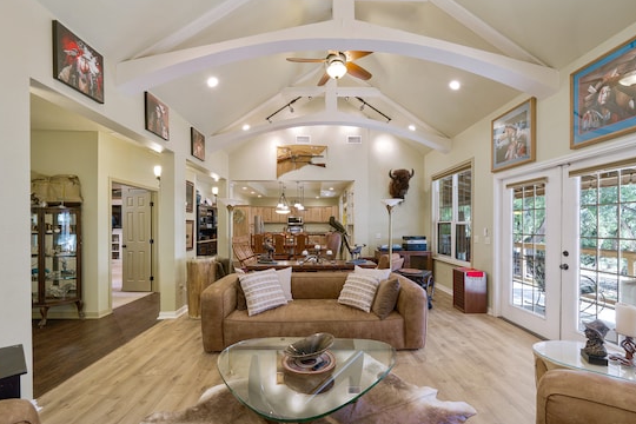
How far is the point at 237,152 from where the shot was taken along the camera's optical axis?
264 inches

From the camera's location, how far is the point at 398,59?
14.7ft

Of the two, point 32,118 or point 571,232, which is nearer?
point 571,232

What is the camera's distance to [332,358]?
179cm

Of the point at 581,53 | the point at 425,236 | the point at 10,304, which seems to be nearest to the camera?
the point at 10,304

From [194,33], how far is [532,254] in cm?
474

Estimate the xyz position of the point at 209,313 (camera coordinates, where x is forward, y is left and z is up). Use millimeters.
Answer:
(2779, 1090, -1031)

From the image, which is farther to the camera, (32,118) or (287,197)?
(287,197)

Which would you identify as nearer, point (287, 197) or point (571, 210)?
point (571, 210)

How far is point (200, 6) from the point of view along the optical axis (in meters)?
2.86

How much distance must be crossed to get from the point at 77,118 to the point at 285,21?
9.81 feet

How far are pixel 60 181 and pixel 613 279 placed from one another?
664 centimetres

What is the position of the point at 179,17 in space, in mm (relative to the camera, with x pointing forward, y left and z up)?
(2840, 1356, 1909)

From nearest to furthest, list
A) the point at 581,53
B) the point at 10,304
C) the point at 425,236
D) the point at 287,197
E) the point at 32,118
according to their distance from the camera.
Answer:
the point at 10,304, the point at 581,53, the point at 32,118, the point at 425,236, the point at 287,197

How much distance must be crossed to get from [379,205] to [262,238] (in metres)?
3.88

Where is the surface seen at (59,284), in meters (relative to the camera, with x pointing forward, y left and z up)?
(3.93, 3.61, -1.02)

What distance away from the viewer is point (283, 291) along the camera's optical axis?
3.19 metres

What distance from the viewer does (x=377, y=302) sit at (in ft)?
9.34

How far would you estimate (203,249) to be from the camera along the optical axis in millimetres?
6369

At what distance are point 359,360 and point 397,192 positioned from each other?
491 cm

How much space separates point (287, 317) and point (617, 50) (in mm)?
3760

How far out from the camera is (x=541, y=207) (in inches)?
130

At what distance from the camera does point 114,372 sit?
8.16ft
